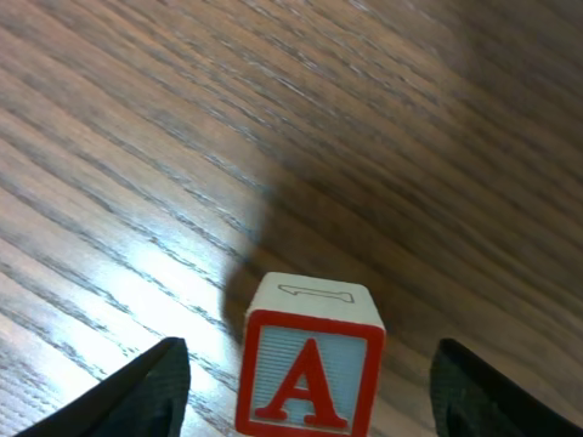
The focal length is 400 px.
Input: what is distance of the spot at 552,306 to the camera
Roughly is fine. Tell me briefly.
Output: Roughly 11 centimetres.
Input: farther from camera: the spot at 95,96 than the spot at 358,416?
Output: yep
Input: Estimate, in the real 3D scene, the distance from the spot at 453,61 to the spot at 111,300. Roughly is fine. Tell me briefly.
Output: About 12 centimetres apart.
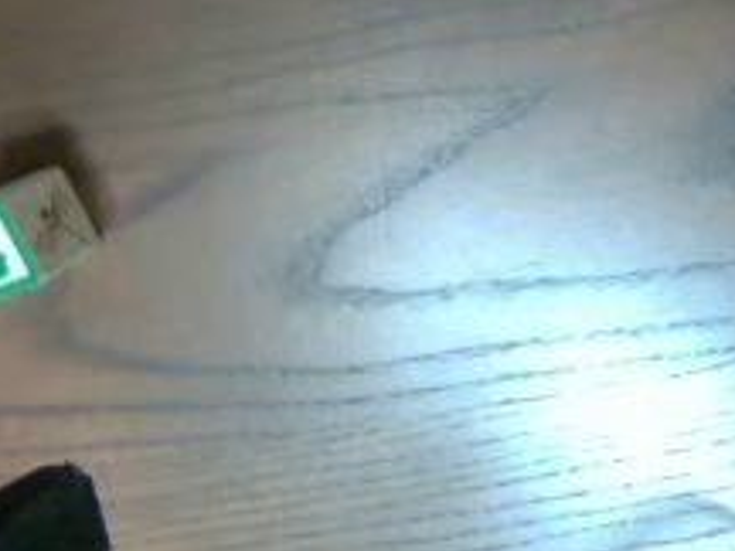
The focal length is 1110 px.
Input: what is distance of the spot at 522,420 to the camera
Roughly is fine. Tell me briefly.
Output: Roughly 36 centimetres.
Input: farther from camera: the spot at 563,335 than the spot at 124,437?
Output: nope
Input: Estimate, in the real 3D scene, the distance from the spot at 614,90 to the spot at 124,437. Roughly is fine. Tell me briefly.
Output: About 22 centimetres apart.
